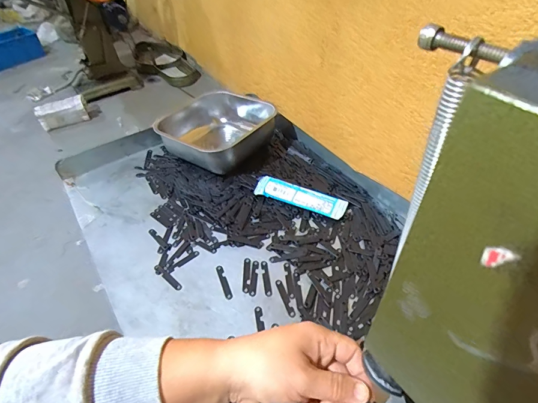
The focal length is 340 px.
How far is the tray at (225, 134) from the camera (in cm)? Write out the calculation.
Opposite edges: (152, 126), (275, 126)
Actual span ≈ 22.5 cm
Span in pixels = 275 - 152 = 123 px
Distance = focal length · actual span / span in pixels = 340 · 22.5 / 123 = 62.2 cm
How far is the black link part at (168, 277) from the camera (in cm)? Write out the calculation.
Opposite edges: (155, 266), (181, 288)
Actual span ≈ 4.6 cm
Span in pixels = √((181 - 155)² + (288 - 266)²) = 34 px
Distance = focal length · actual span / span in pixels = 340 · 4.6 / 34 = 46.0 cm
